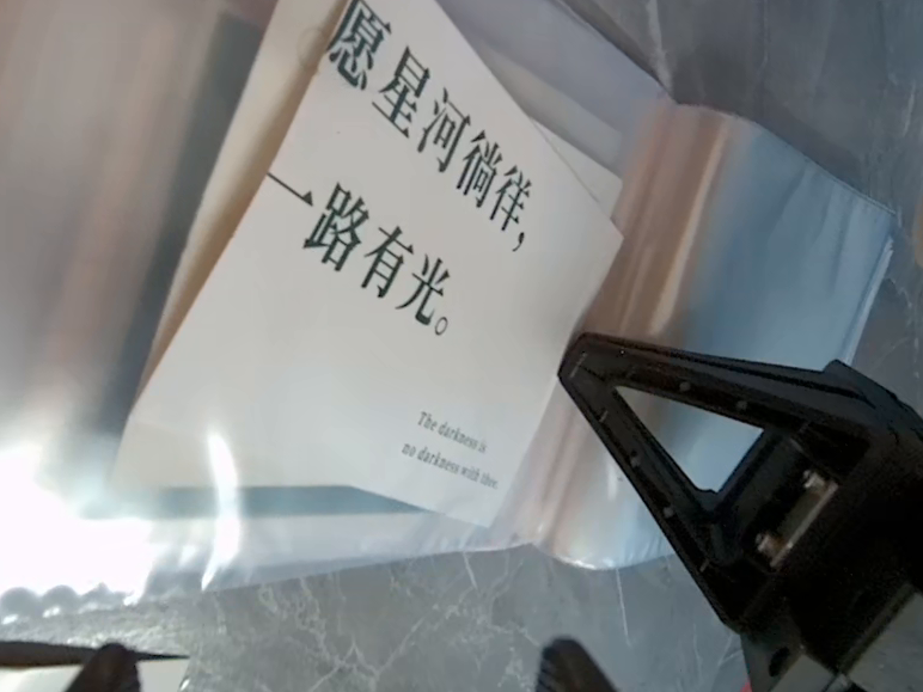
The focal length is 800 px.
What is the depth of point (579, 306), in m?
0.229
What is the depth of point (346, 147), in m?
0.161
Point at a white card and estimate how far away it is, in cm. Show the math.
Position in the image: (413, 264)
Endpoints: (301, 484), (506, 93)
Apparent span = sqrt((506 - 301)**2 + (484 - 93)**2) = 441 px
Physical span ~ 9.5 cm
Distance from the camera = focal length * physical span / apparent span = 800 * 9.5 / 441 = 17.2 cm
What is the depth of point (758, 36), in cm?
28.8
